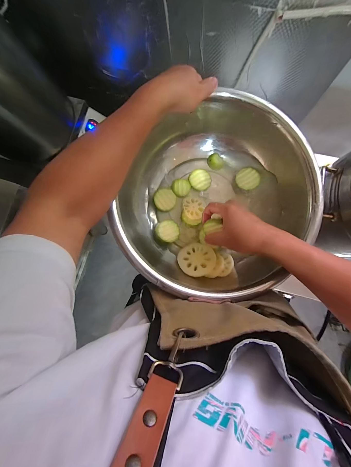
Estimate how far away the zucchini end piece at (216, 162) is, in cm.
46.3
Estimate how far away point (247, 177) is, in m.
0.445
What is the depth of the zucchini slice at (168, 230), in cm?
42.7
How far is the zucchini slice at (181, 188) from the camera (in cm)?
44.6
